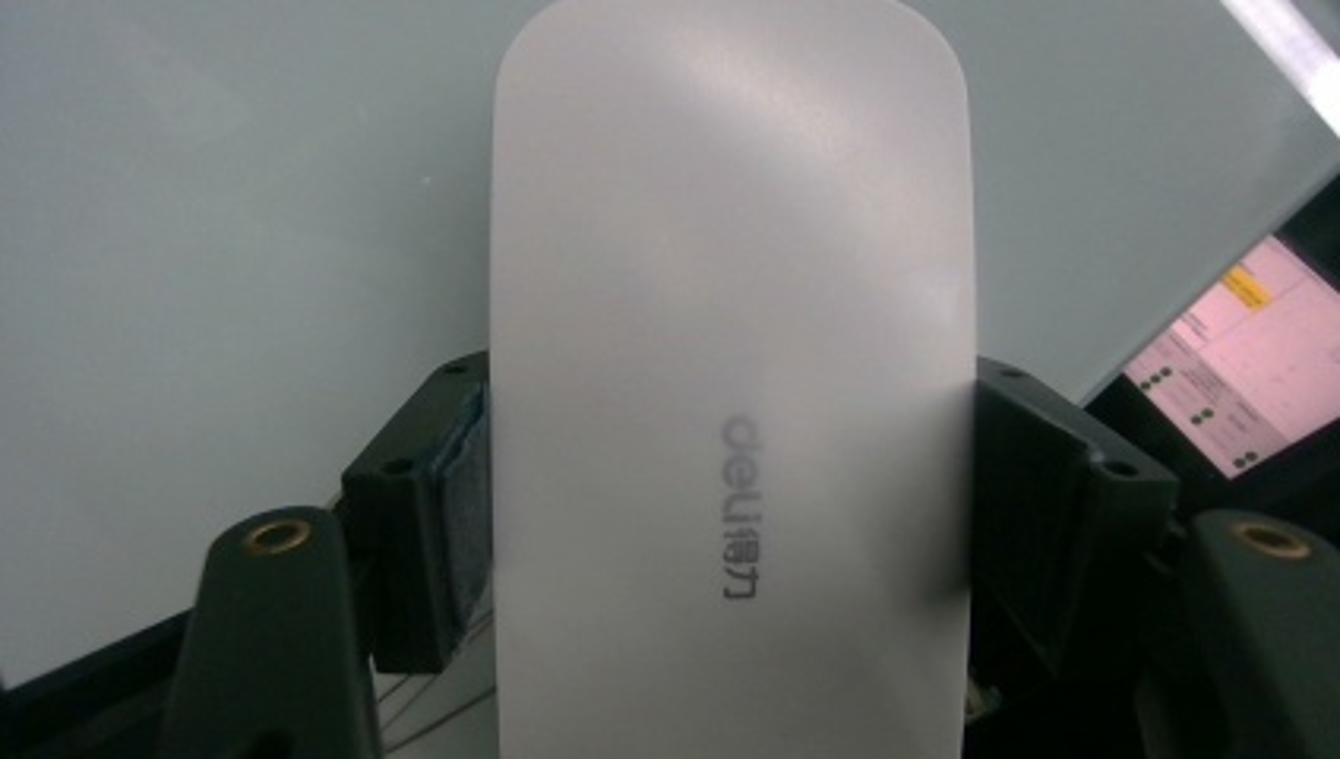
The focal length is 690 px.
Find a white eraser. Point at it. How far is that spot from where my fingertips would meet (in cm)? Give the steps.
Where the fingertips would meet: pixel (723, 419), depth ≈ 11.2 cm
White eraser: pixel (728, 381), depth ≈ 8.8 cm
Ahead = object depth − fingertip depth = 8.8 − 11.2 = -2.4 cm
Right of the fingertips ≈ -0.1 cm
Down from the fingertips ≈ -0.6 cm
Straight-line distance = √(ahead² + right² + down²) = √((-2.4)² + (-0.1)² + (-0.6)²) = 2.5 cm
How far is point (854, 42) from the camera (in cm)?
8.9
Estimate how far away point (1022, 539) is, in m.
0.080
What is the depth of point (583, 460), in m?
0.088
